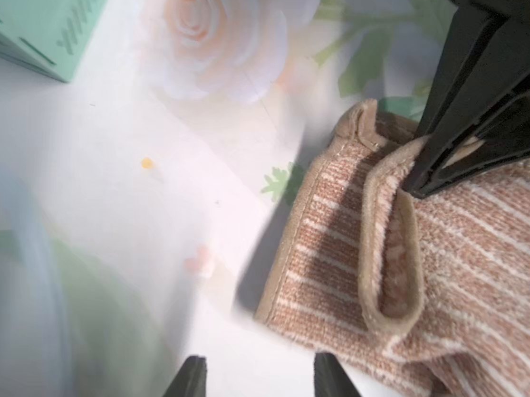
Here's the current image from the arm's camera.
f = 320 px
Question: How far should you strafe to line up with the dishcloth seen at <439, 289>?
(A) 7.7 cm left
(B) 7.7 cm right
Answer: (B)

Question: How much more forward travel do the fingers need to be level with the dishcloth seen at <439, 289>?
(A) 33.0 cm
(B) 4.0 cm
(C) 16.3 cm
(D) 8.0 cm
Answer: (B)

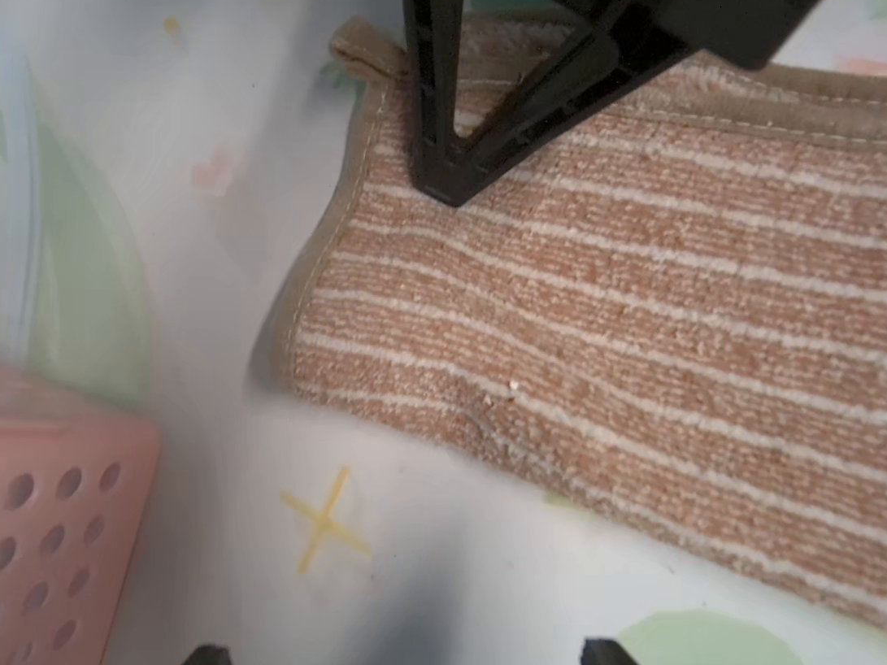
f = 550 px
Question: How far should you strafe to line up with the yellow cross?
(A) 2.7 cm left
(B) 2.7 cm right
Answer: (A)

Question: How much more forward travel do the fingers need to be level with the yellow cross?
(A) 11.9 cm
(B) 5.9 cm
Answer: (B)

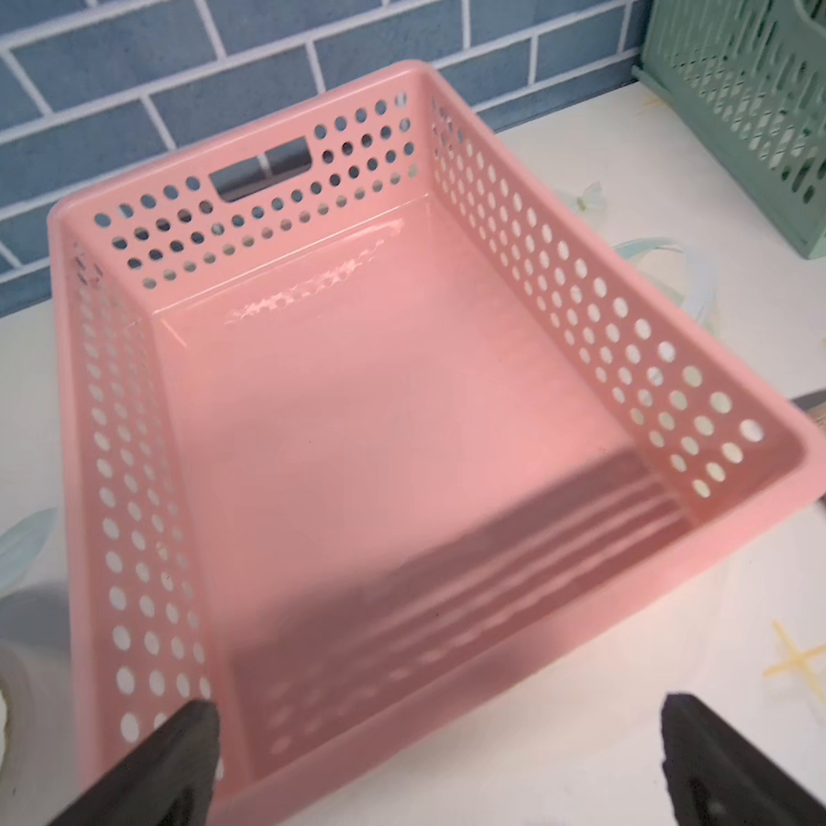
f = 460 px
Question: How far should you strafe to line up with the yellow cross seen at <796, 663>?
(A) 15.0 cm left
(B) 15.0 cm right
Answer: (B)

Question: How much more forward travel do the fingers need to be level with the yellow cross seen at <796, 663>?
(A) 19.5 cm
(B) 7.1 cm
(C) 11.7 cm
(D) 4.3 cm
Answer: (B)

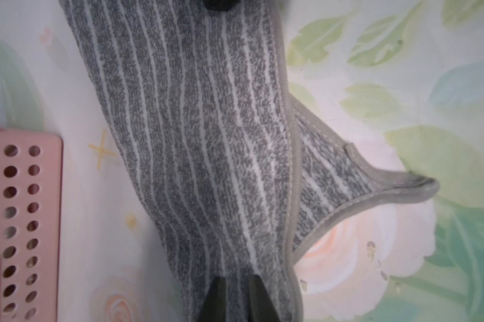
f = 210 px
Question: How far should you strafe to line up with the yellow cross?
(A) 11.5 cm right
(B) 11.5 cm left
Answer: (B)

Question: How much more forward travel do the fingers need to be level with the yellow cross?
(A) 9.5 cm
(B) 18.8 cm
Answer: (A)

